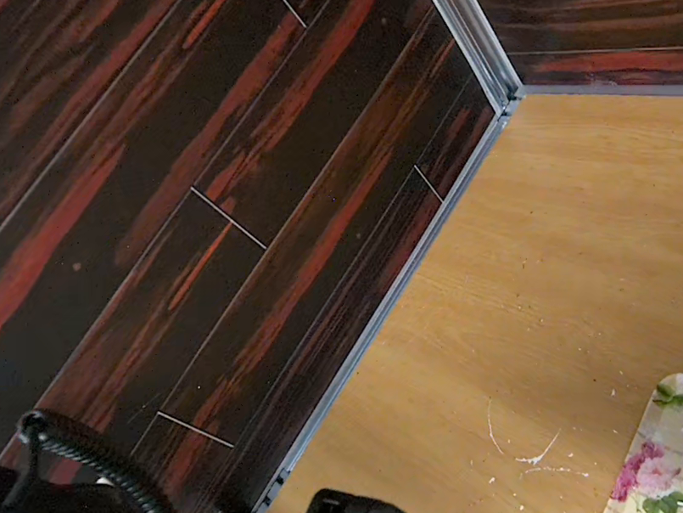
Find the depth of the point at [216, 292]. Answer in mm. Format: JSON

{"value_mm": 756}

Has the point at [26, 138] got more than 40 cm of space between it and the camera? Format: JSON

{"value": true}

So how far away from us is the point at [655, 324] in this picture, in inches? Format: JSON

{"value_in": 20}

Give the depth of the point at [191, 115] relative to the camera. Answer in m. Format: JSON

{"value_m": 0.71}

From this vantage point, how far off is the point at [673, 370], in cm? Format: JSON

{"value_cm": 46}

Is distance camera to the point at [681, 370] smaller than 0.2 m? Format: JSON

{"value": false}

